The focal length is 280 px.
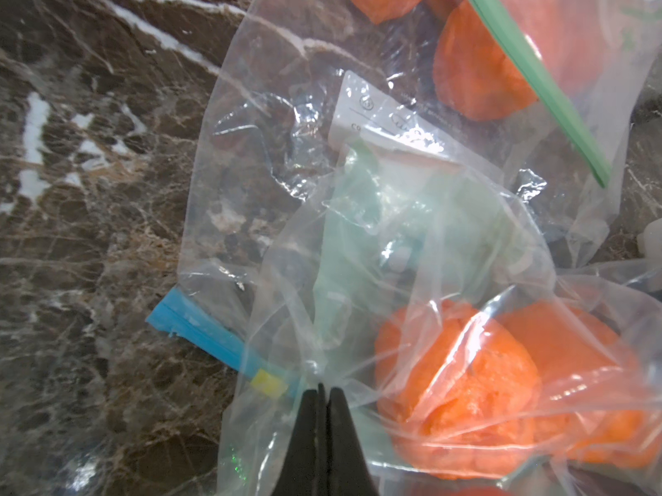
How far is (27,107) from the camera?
0.328 ft

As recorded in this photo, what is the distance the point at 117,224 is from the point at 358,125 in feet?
0.42

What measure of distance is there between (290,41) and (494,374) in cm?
17.9

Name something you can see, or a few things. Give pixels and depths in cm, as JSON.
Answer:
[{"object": "blue zip strip", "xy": [203, 330], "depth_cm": 11.4}]

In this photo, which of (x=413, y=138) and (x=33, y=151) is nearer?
(x=33, y=151)

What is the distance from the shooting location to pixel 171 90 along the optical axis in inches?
4.81

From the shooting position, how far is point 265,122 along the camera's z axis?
5.46 inches

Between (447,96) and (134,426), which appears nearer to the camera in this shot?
(134,426)

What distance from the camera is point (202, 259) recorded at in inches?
4.65

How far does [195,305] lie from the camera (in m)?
0.11

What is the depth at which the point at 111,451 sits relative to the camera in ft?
0.32

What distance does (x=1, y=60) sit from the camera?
0.10 m

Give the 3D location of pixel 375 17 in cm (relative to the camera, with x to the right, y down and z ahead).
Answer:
(2.6, -13.0, 16.8)

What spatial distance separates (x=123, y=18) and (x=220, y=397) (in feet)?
0.52

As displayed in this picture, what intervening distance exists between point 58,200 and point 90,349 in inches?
2.11

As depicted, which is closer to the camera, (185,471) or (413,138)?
(185,471)

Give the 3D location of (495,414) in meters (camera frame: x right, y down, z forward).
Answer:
(0.060, 0.057, 0.104)

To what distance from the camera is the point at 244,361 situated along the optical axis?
11.9 cm
